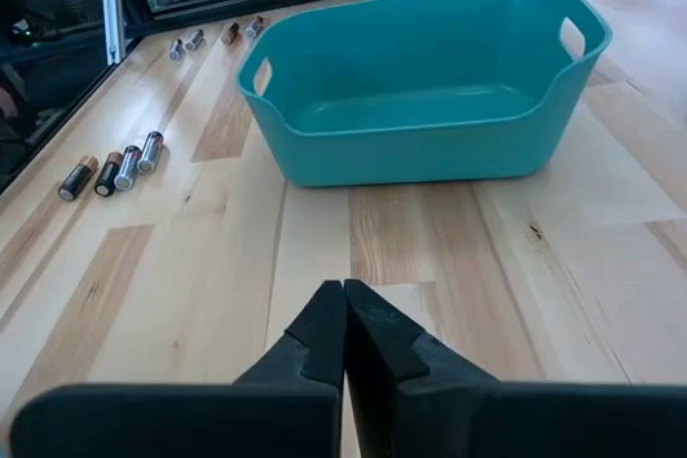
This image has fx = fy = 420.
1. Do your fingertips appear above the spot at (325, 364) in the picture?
Yes.
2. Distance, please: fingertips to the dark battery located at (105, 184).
About 29.2 cm straight-line.
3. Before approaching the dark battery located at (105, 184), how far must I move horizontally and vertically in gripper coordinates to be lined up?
Go 17.0 cm left and 2.9 cm down.
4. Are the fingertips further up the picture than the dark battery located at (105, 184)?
No.
